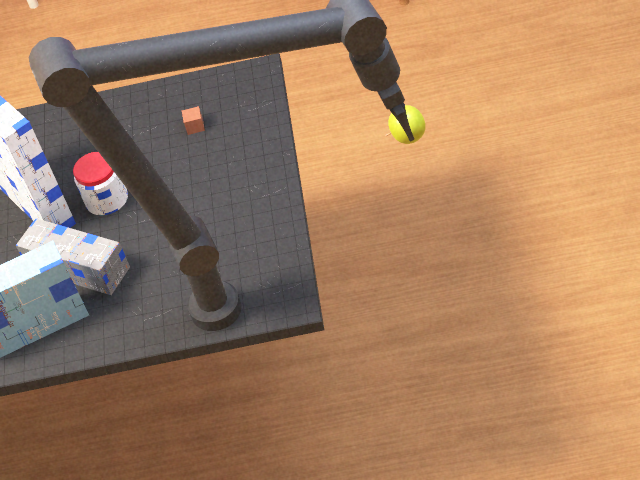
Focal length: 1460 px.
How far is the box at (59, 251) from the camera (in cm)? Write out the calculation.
Real size ≈ 20.8 cm
Endpoints: (20, 239), (126, 272)
Apparent size = √((126 - 20)² + (272 - 239)²) = 111 px
Depth = focal length × real size / apparent size = 1460 × 20.8 / 111 = 273.6 cm
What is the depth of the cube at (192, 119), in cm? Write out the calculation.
Real size ≈ 5.0 cm
Endpoints: (190, 108), (196, 132)
Apparent size = √((196 - 190)² + (132 - 108)²) = 25 px
Depth = focal length × real size / apparent size = 1460 × 5.0 / 25 = 292.0 cm
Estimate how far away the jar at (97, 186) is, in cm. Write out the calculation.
Real size ≈ 11.9 cm
Endpoints: (78, 161), (116, 210)
Apparent size = √((116 - 78)² + (210 - 161)²) = 62 px
Depth = focal length × real size / apparent size = 1460 × 11.9 / 62 = 280.2 cm
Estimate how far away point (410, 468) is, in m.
3.113
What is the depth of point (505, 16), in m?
3.966
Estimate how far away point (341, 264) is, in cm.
350.6
